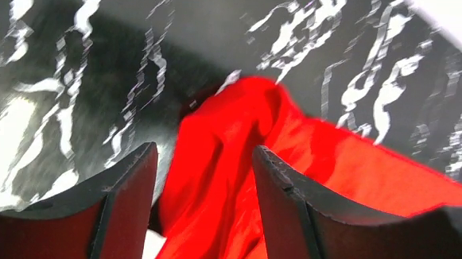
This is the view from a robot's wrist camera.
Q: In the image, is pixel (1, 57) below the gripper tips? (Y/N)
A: N
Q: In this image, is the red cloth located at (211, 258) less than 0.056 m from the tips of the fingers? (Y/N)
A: N
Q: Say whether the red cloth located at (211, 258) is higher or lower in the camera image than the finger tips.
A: lower
